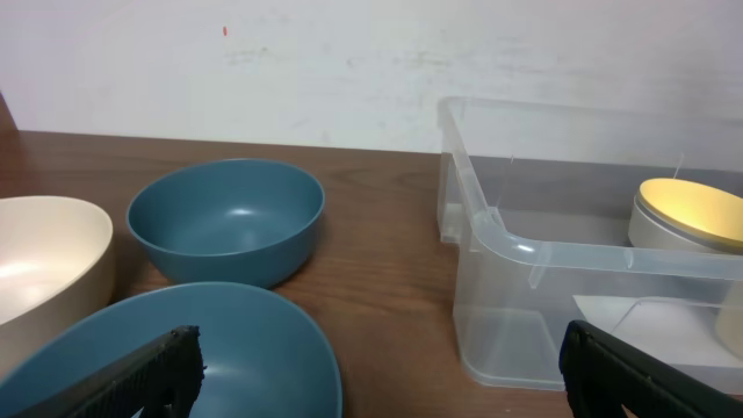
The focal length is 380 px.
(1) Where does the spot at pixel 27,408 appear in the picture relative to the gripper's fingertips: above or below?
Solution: below
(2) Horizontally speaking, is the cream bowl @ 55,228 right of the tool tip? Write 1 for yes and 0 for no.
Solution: 0
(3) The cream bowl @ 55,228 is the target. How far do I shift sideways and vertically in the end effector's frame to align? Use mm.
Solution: 276 mm to the left, 84 mm down
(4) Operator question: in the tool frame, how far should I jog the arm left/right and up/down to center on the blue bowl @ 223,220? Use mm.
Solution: 162 mm to the left, 116 mm down
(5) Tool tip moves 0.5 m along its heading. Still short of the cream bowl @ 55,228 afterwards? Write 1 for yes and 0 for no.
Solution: 0
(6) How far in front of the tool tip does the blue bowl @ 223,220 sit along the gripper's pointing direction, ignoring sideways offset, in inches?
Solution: 11.3 in
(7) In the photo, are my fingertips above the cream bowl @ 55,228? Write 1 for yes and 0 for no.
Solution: 0
